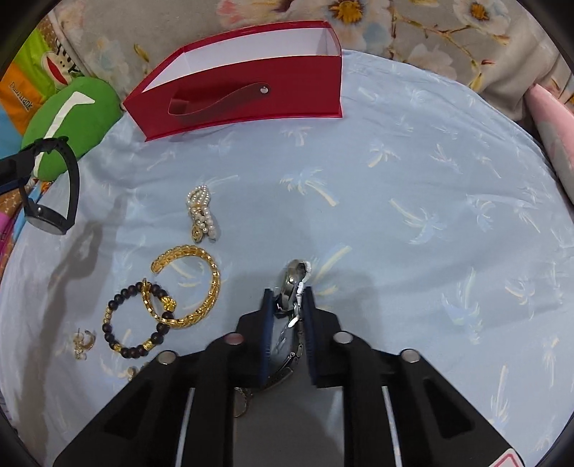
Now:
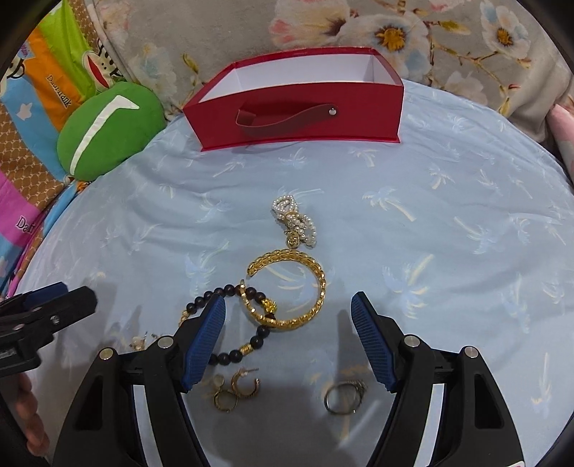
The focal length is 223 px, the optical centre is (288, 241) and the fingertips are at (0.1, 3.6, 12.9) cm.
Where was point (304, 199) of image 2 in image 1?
[218, 188]
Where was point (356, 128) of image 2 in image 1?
[292, 105]
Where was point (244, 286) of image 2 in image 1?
[148, 284]
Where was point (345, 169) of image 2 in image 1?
[271, 150]
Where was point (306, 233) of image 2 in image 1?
[207, 226]
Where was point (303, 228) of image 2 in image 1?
[204, 222]
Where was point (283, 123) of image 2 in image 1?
[212, 107]
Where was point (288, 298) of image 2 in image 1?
[185, 295]
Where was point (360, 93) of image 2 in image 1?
[294, 68]
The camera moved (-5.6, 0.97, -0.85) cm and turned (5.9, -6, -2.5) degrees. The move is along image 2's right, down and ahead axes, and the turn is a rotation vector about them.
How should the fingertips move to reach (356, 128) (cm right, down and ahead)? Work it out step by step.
In image 1: (292, 105)
Lens distortion: too large to triangulate
Depth ≈ 27.6 cm
Right of the camera ≈ 9.6 cm
Down from the camera ≈ -15.9 cm
Offset = (right, down, depth) - fingertips = (9.6, -15.9, 27.6) - (0.1, 3.6, 12.9) = (9.5, -19.5, 14.7) cm
Would closing now pinch that exact spot? no
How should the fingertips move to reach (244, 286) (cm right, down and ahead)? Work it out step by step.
In image 1: (148, 284)
Lens distortion: too large to triangulate
Depth ≈ 15.3 cm
Right of the camera = (x - centre x) * depth / focal length = (244 - 288) * 15.3 / 223 = -3.0 cm
Down from the camera = (y - centre y) * depth / focal length = (286 - 241) * 15.3 / 223 = 3.1 cm
Offset = (right, down, depth) - fingertips = (-3.0, 3.1, 15.3) - (0.1, 3.6, 12.9) = (-3.1, -0.5, 2.4) cm
Would closing now pinch that exact spot? no
